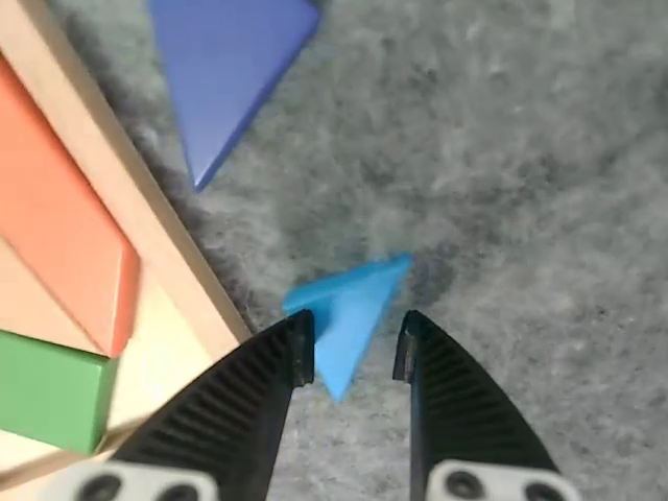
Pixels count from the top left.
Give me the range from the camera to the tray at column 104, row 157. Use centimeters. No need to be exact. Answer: 11 centimeters.
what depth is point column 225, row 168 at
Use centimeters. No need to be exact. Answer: 12 centimeters.
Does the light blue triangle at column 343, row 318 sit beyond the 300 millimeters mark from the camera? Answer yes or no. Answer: No.
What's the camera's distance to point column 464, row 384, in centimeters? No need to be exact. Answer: 10 centimeters.
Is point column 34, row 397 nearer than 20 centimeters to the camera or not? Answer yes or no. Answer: Yes.
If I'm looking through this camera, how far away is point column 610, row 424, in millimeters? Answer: 137 millimeters.
